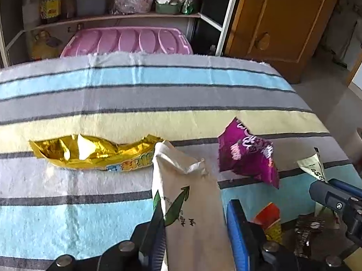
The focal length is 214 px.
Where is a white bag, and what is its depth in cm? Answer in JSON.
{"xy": [191, 217], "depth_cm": 10.8}
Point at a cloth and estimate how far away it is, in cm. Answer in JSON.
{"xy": [96, 107], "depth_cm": 21.3}
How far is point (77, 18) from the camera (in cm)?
77.1
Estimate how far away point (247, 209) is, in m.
0.17
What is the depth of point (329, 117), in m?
1.36
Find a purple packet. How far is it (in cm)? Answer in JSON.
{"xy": [247, 155], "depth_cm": 16.4}
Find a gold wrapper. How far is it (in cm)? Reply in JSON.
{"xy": [89, 152], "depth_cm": 14.8}
